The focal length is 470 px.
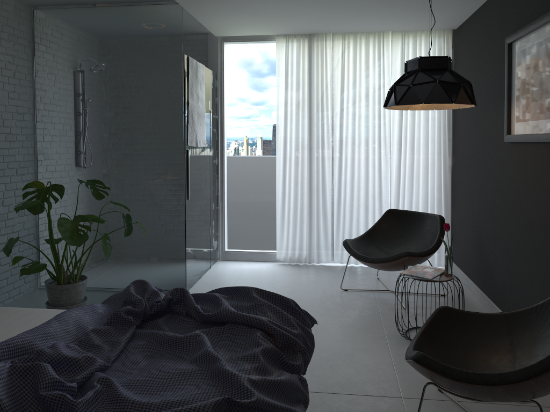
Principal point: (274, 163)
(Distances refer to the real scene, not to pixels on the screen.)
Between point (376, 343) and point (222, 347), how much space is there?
5.45 feet

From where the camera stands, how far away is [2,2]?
3.88 metres

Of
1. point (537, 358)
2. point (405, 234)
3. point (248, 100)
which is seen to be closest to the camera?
point (537, 358)

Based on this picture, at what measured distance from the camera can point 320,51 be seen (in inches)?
198

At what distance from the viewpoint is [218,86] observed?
17.3 feet

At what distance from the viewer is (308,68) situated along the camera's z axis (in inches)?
201

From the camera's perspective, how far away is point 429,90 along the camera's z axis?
115 inches

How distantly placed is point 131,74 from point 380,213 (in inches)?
112

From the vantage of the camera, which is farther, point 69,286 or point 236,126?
point 236,126

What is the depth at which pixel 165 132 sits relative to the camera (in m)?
4.15

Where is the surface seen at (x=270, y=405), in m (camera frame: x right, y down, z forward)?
(-0.01, 0.75, 1.46)

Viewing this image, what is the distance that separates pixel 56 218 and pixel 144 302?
2.58 metres

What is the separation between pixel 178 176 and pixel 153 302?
2.08m

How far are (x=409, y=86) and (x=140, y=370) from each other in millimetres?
2211

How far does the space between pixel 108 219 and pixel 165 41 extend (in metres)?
1.66

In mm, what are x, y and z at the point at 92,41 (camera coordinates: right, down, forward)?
(-1617, -1086, 4195)

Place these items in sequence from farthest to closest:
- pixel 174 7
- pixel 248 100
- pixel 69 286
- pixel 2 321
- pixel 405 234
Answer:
pixel 248 100 > pixel 405 234 > pixel 174 7 > pixel 69 286 > pixel 2 321

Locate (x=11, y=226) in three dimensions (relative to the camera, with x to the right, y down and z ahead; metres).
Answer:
(-2.22, 0.53, 4.00)

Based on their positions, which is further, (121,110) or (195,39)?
(195,39)

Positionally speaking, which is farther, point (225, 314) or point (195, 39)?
point (195, 39)

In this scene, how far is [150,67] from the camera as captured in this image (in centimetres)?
414

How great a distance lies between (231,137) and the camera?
211 inches

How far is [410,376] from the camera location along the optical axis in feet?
8.85
